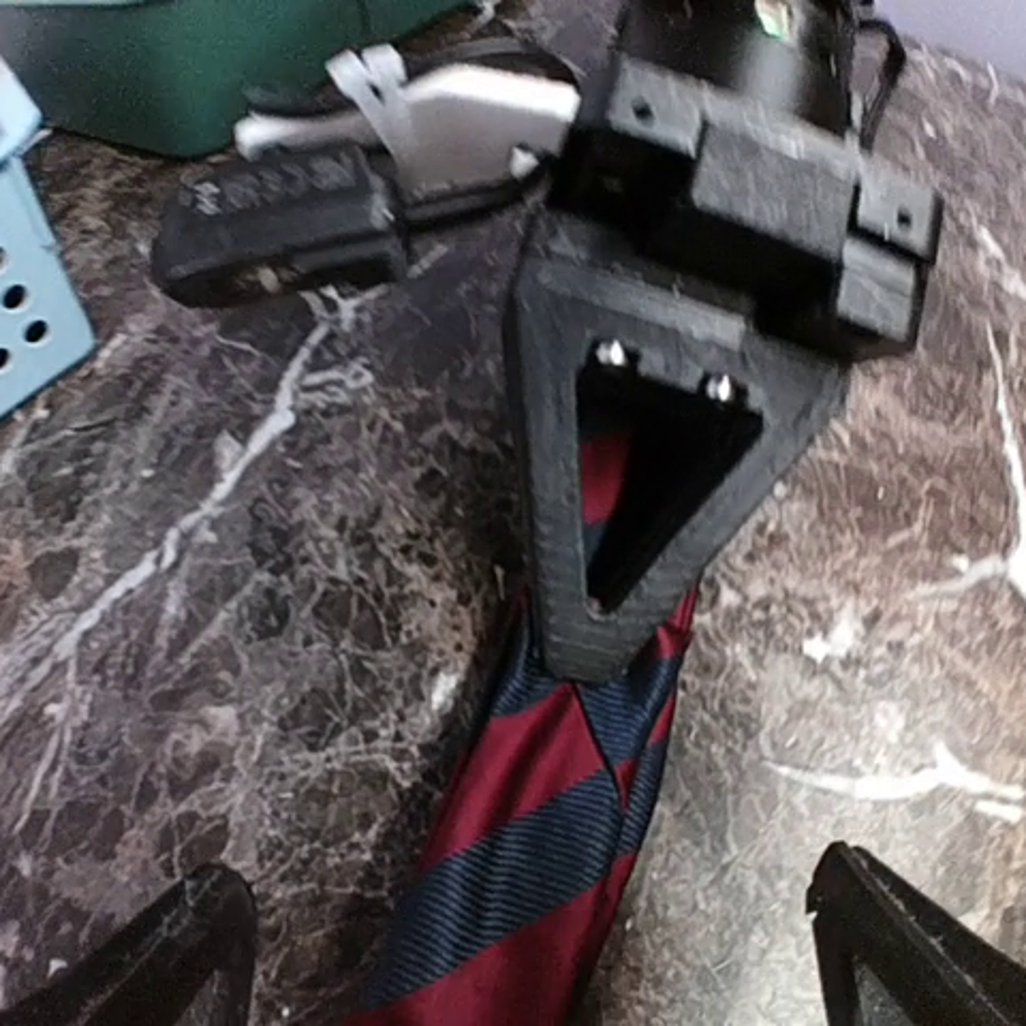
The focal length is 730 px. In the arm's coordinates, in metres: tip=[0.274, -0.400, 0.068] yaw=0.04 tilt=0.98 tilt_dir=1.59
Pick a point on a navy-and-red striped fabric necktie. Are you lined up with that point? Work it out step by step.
Navy-and-red striped fabric necktie: at (501, 928)
Going straight down, the gripper lands at: (528, 911)
Offset right in the image ≈ -0.005 m
Offset up in the image ≈ -0.004 m
Image right, in the arm's axes = (cos(yaw), sin(yaw)) = (cos(0.04), sin(0.04)) = (0.999, 0.040)
Image up, in the arm's axes = (-sin(yaw), cos(yaw)) = (-0.040, 0.999)
Move = offset right · image right + offset up · image up = -0.005 · (0.999, 0.040) + (-0.004) · (-0.040, 0.999) = (-0.005, -0.004) m
Target = tip + move = (0.274, -0.400) + (-0.005, -0.004) = (0.269, -0.404) m
Length of the move = √((-0.005)² + (-0.004)²) = 0.006 m
Lined up (within 0.02 m)? 0.006 < 0.02, so yes
